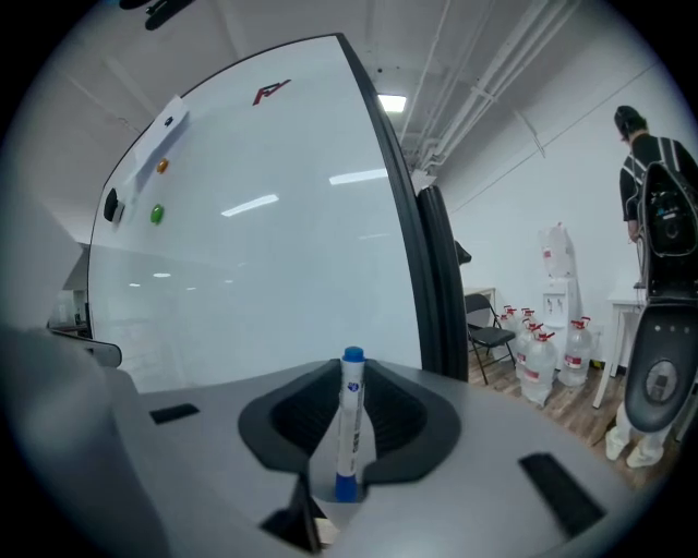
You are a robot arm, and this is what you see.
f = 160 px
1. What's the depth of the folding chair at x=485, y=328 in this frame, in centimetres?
151.8
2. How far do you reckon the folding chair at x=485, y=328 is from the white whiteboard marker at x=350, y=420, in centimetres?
211.7
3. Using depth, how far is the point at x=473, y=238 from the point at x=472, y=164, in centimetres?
121.7
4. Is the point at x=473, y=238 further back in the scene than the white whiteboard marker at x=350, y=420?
Yes
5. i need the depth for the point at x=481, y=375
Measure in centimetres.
132.5
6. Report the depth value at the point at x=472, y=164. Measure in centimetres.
195.8
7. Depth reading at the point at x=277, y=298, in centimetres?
13.6
